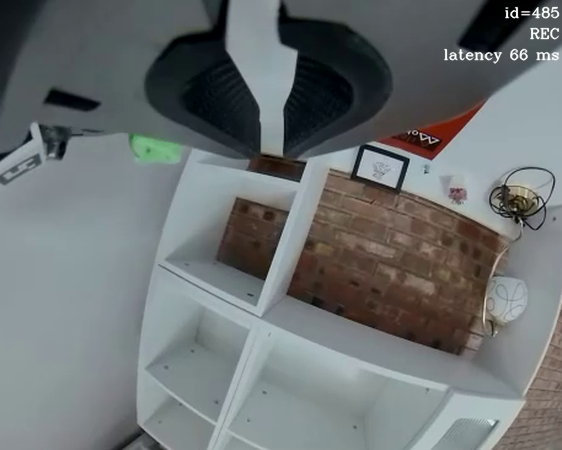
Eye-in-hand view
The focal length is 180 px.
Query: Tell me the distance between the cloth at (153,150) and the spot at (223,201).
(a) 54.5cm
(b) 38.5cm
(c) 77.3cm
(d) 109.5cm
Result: b
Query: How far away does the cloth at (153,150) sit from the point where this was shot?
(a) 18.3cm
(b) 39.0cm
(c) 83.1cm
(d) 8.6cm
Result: a
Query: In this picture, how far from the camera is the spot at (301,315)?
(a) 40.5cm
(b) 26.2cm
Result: a
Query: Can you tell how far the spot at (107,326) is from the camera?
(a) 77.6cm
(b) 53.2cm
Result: b
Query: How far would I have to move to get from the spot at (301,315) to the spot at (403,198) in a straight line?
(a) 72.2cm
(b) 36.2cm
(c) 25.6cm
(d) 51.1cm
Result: d
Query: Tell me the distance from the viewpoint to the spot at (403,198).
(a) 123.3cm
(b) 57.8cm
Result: b
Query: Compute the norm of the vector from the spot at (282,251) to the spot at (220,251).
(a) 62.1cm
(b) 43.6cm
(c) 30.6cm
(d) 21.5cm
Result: b
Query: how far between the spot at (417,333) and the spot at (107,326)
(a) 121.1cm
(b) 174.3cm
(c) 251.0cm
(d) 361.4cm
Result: a
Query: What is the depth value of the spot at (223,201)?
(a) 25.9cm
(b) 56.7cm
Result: b
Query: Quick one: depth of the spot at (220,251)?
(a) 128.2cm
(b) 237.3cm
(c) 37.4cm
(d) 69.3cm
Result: d
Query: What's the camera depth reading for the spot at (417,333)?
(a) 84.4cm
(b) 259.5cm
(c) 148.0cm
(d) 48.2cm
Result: d
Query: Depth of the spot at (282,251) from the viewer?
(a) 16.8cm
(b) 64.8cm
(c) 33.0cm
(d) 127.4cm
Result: c
